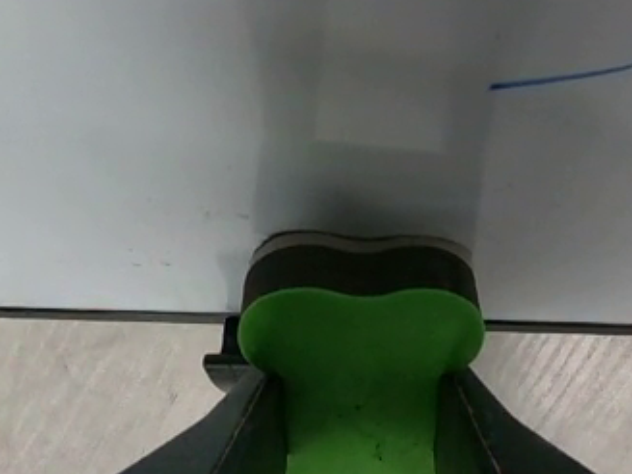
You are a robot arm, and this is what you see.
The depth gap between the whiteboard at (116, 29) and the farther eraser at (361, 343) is 3.3 centimeters.
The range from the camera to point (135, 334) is 20.5 centimeters.
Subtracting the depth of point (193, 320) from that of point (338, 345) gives -5.2 centimeters.
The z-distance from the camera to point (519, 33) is 9.6 centimeters.
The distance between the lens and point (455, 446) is 11.0 centimeters.
